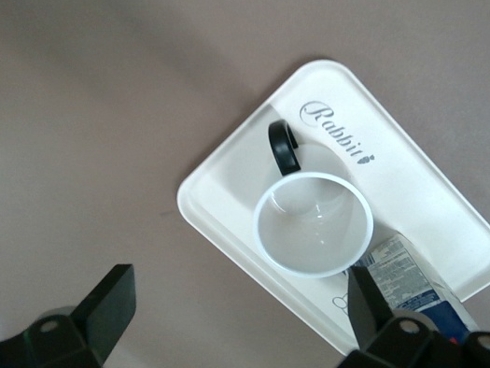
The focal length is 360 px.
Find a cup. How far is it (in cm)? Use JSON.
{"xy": [312, 218], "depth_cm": 37.6}
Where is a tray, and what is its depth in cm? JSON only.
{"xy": [322, 101], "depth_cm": 33.9}
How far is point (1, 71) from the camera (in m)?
0.348
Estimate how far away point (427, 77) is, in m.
0.330
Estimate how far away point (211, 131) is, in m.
0.357
